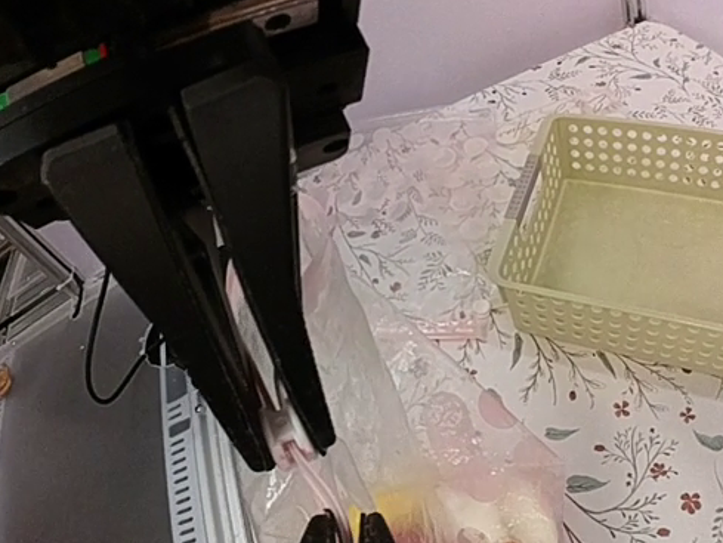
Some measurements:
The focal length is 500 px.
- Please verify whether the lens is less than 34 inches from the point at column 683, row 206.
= Yes.
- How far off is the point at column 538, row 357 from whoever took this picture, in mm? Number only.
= 403
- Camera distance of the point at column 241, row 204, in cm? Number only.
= 9.4
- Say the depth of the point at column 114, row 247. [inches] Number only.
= 3.5
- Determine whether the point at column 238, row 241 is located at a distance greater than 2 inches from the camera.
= Yes.
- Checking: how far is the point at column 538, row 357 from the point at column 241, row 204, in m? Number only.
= 0.364
